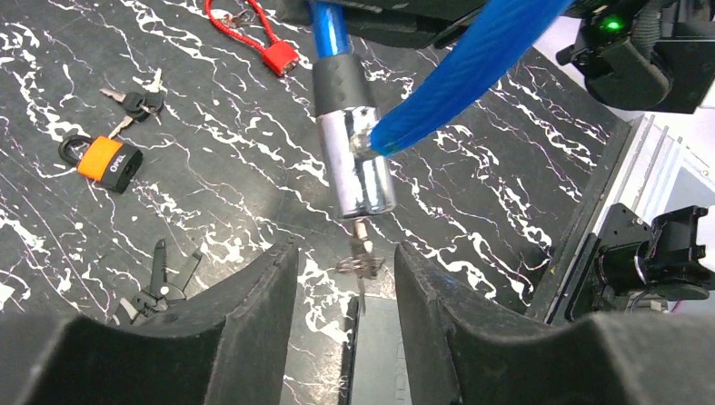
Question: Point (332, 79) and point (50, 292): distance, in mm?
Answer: 365 millimeters

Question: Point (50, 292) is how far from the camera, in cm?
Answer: Approximately 35.0 centimeters.

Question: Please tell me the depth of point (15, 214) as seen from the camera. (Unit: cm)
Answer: About 35.9 centimeters.

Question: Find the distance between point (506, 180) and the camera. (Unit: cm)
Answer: 53.0 centimeters or so.

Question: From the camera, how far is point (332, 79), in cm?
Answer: 14.1 centimeters or so.

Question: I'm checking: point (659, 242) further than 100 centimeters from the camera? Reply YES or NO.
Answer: NO

